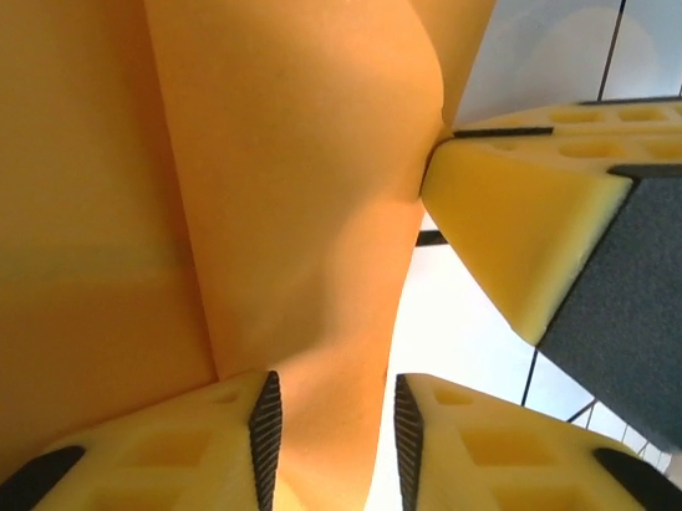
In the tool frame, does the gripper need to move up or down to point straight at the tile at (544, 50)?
Up.
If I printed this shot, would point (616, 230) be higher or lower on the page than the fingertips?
Higher.
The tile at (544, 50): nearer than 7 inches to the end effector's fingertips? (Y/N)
Y.
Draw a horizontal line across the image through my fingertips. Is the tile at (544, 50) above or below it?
Above.
